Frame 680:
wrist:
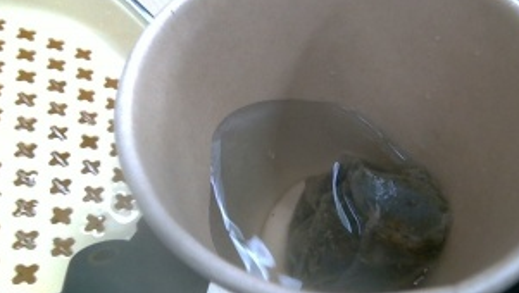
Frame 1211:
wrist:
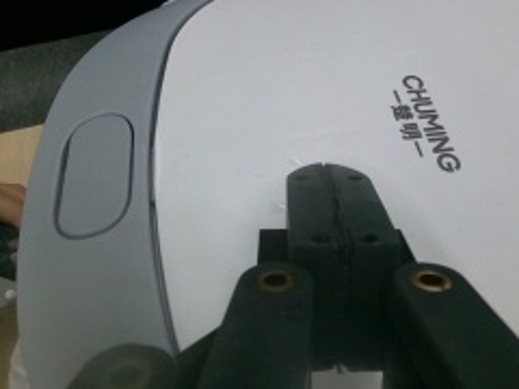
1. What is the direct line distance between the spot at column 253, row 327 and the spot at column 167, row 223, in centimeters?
Roughly 4.8 cm.
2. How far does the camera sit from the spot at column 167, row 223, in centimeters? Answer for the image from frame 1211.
Roughly 10.5 cm.
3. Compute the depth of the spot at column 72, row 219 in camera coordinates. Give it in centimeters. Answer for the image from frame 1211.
Roughly 12.4 cm.
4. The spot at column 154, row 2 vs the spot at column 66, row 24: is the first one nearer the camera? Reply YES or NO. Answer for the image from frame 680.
NO.
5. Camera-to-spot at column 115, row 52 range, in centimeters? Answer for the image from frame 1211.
Roughly 16.3 cm.
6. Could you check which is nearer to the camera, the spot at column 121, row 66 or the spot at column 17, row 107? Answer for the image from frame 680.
The spot at column 17, row 107.
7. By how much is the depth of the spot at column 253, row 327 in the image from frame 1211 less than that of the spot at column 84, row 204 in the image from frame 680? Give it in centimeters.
8.1 cm.
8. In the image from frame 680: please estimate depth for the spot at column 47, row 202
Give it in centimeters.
Roughly 13.9 cm.
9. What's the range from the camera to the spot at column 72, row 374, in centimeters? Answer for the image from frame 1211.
Roughly 10.4 cm.
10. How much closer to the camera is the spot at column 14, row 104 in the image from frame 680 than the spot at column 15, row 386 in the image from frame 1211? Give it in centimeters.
18.2 cm.
